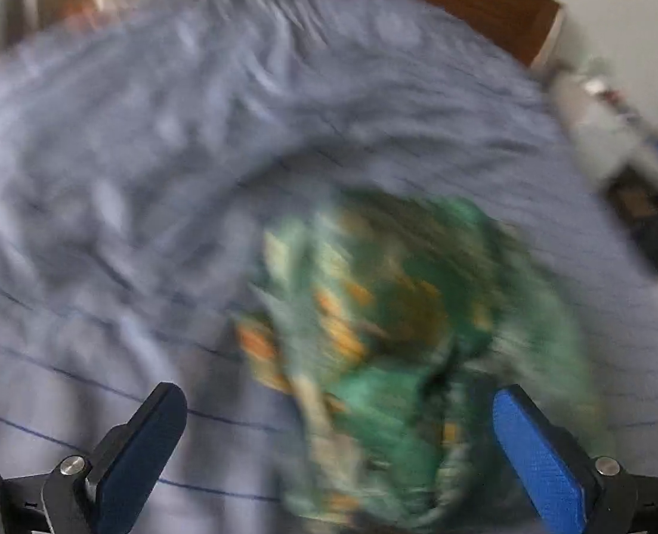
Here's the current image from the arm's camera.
how far away is the blue checked bedspread at 114,174 from the camera in this shot about 12.1in
Estimate the distance between the camera and the spot at 215,449. about 8.0in
Out of the spot at 460,264 and the spot at 457,156, which one is the farther away? the spot at 457,156
Distance of the spot at 282,197 from the lens? about 14.8in
Report the depth value at the spot at 553,58. about 59.7in
I'd like the distance from the camera to the spot at 302,96. about 22.6in
For the log: distance between the blue checked bedspread at 114,174 and the spot at 302,96? about 14.5in
Say how far the spot at 553,58 is from the spot at 79,420. about 90.6in
